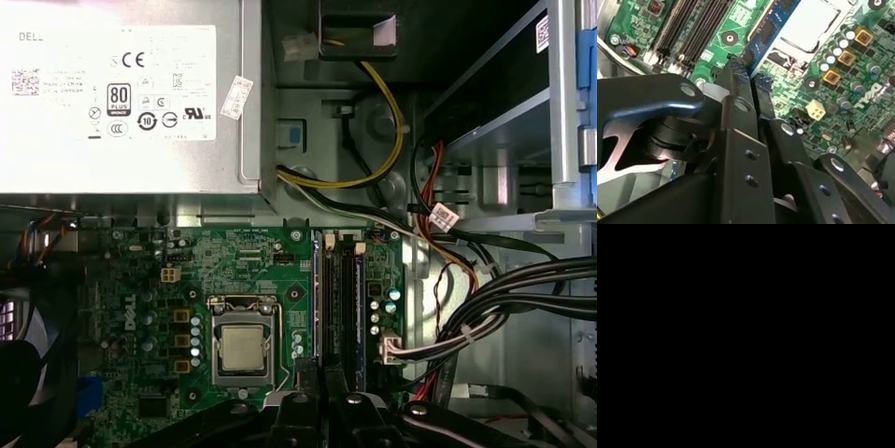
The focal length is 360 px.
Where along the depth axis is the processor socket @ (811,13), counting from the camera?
Looks like 25.0 centimeters.
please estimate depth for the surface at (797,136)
Around 12.7 centimeters.
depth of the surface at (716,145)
9.9 centimeters.
